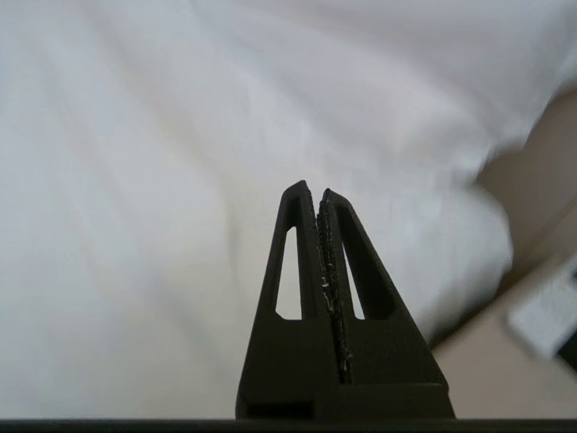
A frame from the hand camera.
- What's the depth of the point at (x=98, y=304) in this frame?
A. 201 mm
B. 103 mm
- A
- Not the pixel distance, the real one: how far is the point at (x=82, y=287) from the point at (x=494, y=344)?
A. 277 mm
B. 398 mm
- B
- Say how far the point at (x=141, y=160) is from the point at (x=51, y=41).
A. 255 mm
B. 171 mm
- B
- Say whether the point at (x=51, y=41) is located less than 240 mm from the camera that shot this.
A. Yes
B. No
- B
